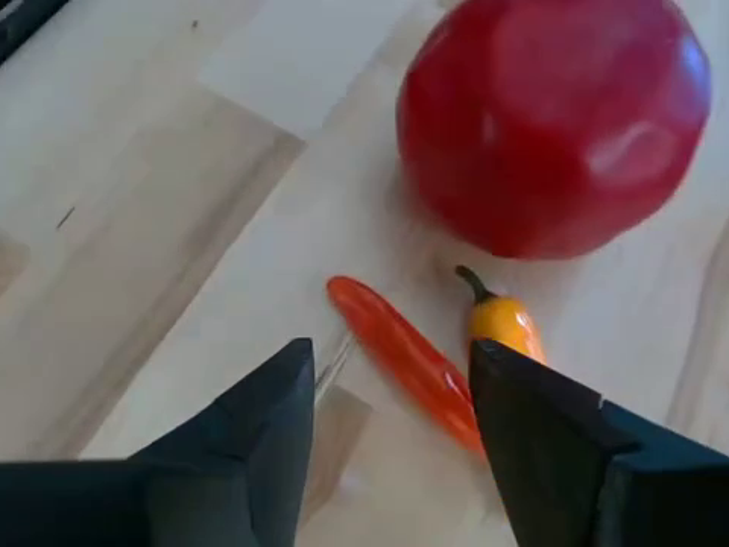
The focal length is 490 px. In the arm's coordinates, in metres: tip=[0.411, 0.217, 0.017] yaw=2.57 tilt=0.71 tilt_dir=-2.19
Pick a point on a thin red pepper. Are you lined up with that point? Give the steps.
Thin red pepper: at (403, 362)
Where the gripper would land if lowered straight down: (396, 368)
Error right in the picture ~ 0.001 m
Error up in the picture ~ 0.002 m
Picture right, in the arm's axes = (cos(yaw), sin(yaw)) = (cos(2.57), sin(2.57)) = (-0.841, 0.541)
Picture up, in the arm's axes = (-sin(yaw), cos(yaw)) = (-0.541, -0.841)
Move = error right * picture right + error up * picture up = 0.001 * (-0.841, 0.541) + 0.002 * (-0.541, -0.841) = (-0.002, -0.001) m
Goal = tip + move = (0.411, 0.217) + (-0.002, -0.001) = (0.409, 0.216) m
Length of the move = sqrt((-0.002)**2 + (-0.001)**2) = 0.002 m
Lined up (within 0.02 m)? 0.002 < 0.02, so yes
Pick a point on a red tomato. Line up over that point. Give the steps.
Red tomato: at (552, 123)
Where the gripper would land if lowered straight down: (396, 368)
Error right in the picture ~ 0.023 m
Error up in the picture ~ 0.038 m
Picture right, in the arm's axes = (cos(yaw), sin(yaw)) = (cos(2.57), sin(2.57)) = (-0.841, 0.541)
Picture up, in the arm's axes = (-sin(yaw), cos(yaw)) = (-0.541, -0.841)
Move = error right * picture right + error up * picture up = 0.023 * (-0.841, 0.541) + 0.038 * (-0.541, -0.841) = (-0.040, -0.020) m
Goal = tip + move = (0.411, 0.217) + (-0.040, -0.020) = (0.371, 0.197) m
Length of the move = sqrt((-0.040)**2 + (-0.020)**2) = 0.045 m
Lined up already (within 0.02 m)? 0.045 >= 0.02, so no
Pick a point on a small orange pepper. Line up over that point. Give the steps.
Small orange pepper: at (503, 322)
Where the gripper would land if lowered straight down: (396, 368)
Error right in the picture ~ 0.026 m
Error up in the picture ~ 0.011 m
Picture right, in the arm's axes = (cos(yaw), sin(yaw)) = (cos(2.57), sin(2.57)) = (-0.841, 0.541)
Picture up, in the arm's axes = (-sin(yaw), cos(yaw)) = (-0.541, -0.841)
Move = error right * picture right + error up * picture up = 0.026 * (-0.841, 0.541) + 0.011 * (-0.541, -0.841) = (-0.028, 0.005) m
Goal = tip + move = (0.411, 0.217) + (-0.028, 0.005) = (0.383, 0.222) m
Length of the move = sqrt((-0.028)**2 + 0.005**2) = 0.028 m
Lined up already (within 0.02 m)? 0.028 >= 0.02, so no
